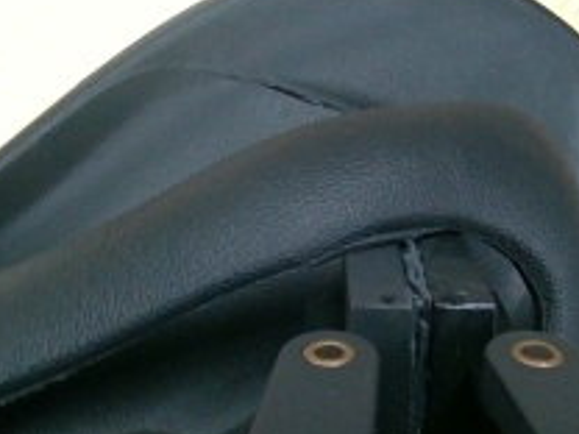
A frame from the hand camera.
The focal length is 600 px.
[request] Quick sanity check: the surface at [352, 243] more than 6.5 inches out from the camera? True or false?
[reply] false
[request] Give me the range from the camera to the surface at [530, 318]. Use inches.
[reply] roughly 3.9 inches
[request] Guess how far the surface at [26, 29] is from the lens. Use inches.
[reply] roughly 5.8 inches
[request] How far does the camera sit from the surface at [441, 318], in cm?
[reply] roughly 7.9 centimeters
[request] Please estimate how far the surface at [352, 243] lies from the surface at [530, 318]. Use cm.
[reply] roughly 3.6 centimeters
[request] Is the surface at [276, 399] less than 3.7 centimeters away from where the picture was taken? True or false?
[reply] false
